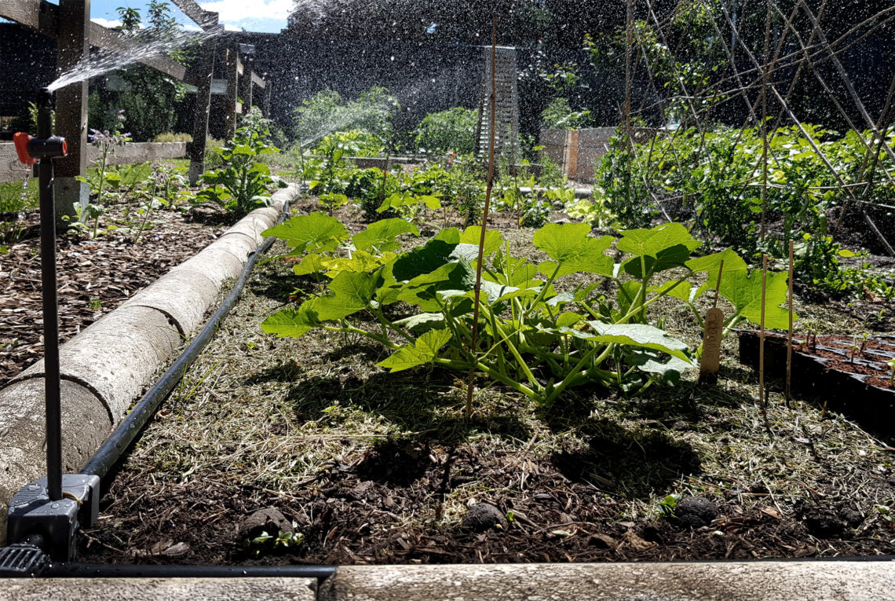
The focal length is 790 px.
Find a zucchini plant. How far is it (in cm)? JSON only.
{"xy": [516, 299], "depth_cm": 207.7}
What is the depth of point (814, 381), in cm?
198.9
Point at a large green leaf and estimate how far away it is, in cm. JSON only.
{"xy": [746, 287], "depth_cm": 201.0}
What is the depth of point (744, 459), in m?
1.693
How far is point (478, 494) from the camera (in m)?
1.558
